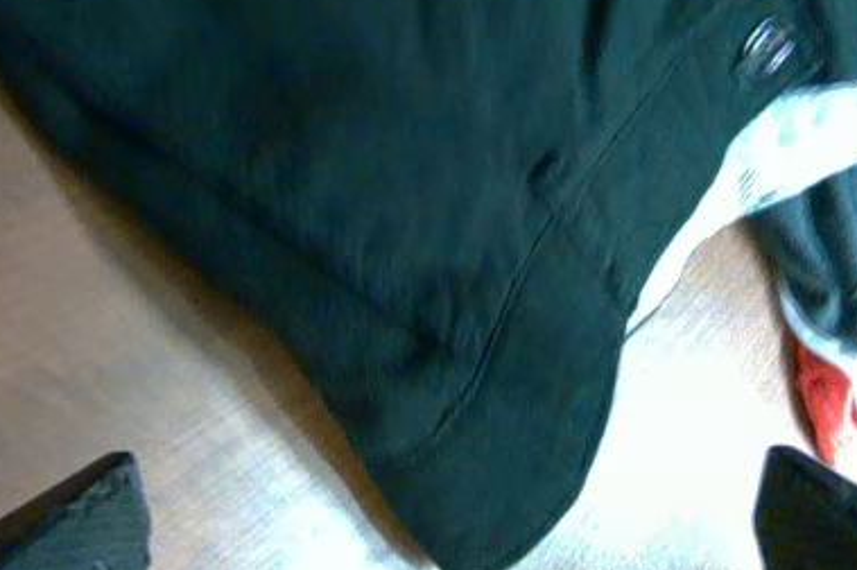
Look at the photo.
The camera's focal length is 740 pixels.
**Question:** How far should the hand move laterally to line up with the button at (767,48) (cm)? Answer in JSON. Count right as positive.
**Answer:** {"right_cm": 10.4}

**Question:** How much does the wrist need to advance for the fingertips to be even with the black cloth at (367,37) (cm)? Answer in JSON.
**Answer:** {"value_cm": 7.8}

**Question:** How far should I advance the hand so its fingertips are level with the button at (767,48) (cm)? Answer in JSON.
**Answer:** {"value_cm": 17.7}

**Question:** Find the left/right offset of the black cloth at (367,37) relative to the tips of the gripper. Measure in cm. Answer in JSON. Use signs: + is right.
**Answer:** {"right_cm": -1.7}

